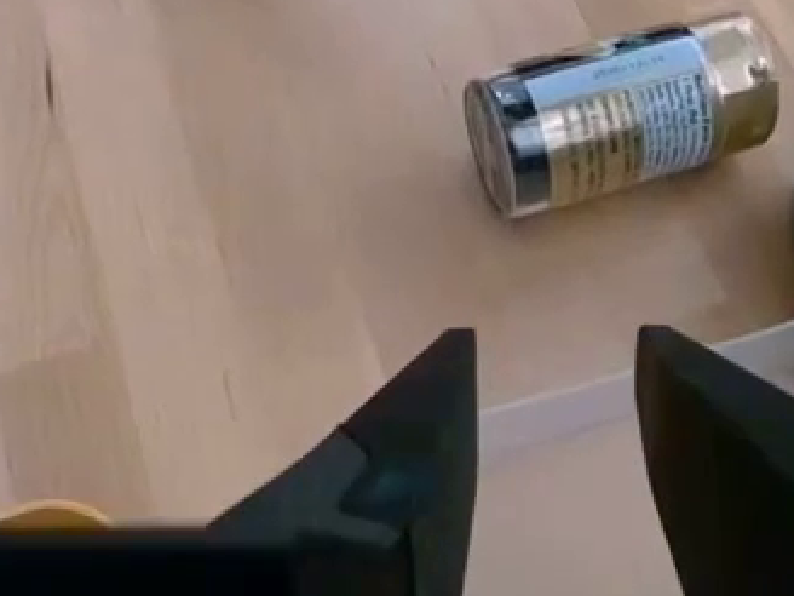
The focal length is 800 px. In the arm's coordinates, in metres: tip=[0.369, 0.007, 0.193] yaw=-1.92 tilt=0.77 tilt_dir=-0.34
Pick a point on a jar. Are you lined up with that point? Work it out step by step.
Jar: at (623, 115)
Where the gripper would land if lowered straight down: (507, 501)
Gap right in the image ≈ 0.042 m
Gap up in the image ≈ 0.129 m
Image right, in the arm's axes = (cos(yaw), sin(yaw)) = (cos(-1.92), sin(-1.92)) = (-0.342, -0.940)
Image up, in the arm's axes = (-sin(yaw), cos(yaw)) = (0.940, -0.342)
Move = gap right × image right + gap up × image up = 0.042 × (-0.342, -0.940) + 0.129 × (0.940, -0.342) = (0.107, -0.084) m
Target = tip + move = (0.369, 0.007) + (0.107, -0.084) = (0.476, -0.077) m
Length of the move = √(0.107² + (-0.084)²) = 0.136 m
Lined up (within 0.02 m)? 0.136 ≥ 0.02, so no
